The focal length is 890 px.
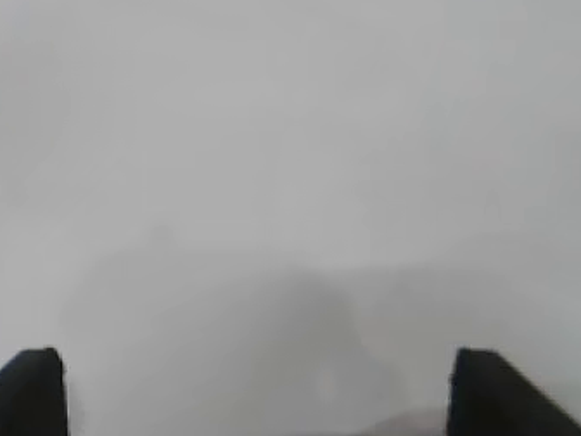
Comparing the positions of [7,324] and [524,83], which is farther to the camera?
[524,83]

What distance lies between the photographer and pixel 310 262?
1.083 ft

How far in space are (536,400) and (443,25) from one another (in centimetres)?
33.0

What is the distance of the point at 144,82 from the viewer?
31.5 centimetres

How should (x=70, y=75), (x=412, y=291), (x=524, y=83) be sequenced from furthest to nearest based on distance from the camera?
(x=524, y=83) > (x=412, y=291) > (x=70, y=75)

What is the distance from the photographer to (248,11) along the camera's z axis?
1.156ft

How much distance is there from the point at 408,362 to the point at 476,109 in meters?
0.130

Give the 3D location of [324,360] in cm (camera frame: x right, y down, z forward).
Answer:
(1.2, 5.1, 31.9)

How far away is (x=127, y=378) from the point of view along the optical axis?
277mm

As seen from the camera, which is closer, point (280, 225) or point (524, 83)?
point (280, 225)

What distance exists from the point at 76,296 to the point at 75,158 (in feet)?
0.153

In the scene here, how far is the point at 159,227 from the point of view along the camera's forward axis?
0.300 m

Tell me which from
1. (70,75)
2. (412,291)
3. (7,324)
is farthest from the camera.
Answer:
(412,291)

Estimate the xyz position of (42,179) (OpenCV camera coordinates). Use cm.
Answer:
(-7.9, -1.2, 28.2)

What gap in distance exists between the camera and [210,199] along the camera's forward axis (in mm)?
315

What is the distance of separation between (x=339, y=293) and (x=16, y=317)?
0.121 meters

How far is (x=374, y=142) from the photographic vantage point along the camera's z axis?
367 mm

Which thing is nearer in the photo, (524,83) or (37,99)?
(37,99)

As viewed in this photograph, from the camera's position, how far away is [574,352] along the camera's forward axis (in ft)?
1.283

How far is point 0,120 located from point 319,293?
0.127m

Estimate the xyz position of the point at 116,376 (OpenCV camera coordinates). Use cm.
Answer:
(-5.4, 4.9, 27.5)

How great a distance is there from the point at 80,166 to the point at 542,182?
0.224 m

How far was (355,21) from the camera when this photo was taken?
383 mm
